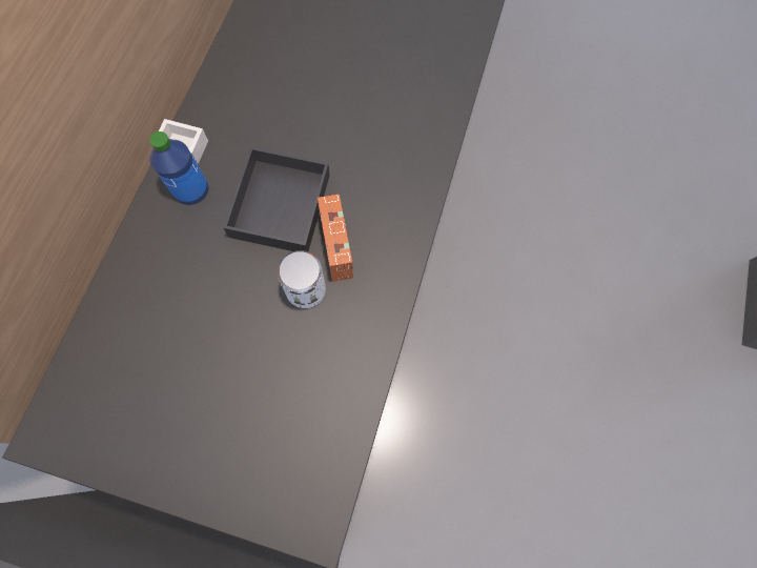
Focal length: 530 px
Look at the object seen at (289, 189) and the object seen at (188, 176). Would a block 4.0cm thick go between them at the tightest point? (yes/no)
Yes

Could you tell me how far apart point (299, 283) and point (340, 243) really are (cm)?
10.6cm

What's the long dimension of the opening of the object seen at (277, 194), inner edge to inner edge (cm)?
16.4cm

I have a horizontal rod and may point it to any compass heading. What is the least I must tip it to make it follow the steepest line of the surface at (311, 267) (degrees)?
0°

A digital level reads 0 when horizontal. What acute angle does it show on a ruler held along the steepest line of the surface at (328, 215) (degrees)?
0°

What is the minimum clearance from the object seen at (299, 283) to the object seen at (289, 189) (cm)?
3.3cm

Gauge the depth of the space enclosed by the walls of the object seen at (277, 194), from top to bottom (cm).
4.1cm

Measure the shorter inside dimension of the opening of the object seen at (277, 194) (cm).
14.4cm

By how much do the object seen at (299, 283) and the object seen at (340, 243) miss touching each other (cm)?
1.4cm

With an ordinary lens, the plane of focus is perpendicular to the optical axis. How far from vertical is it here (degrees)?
72°

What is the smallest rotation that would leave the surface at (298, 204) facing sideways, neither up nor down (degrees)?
90°

